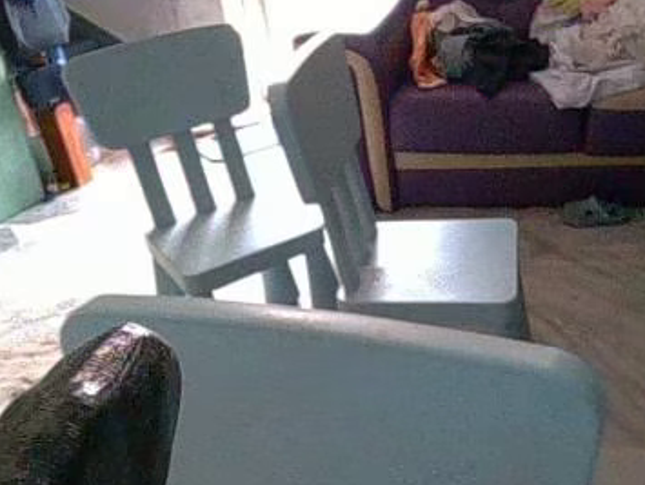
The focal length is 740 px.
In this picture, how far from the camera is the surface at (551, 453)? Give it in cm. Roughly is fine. About 35 centimeters.
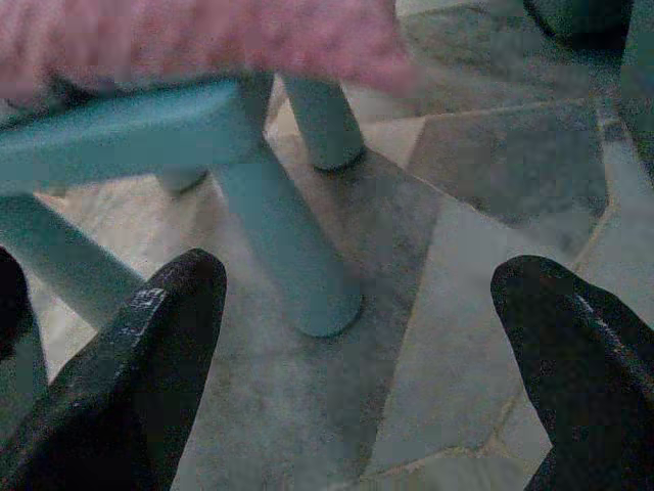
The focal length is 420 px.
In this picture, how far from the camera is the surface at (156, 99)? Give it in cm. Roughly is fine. About 27 centimeters.
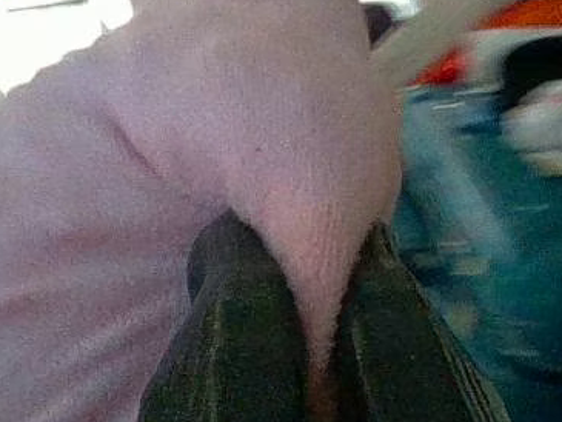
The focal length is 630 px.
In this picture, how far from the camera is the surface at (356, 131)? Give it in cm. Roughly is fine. About 9 centimeters.
